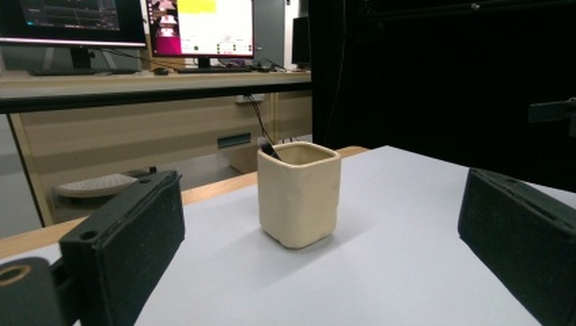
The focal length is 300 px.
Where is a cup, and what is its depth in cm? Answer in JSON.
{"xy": [299, 194], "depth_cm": 31.4}
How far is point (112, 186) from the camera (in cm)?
169.4
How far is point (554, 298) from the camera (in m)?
0.063
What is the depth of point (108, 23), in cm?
148.4
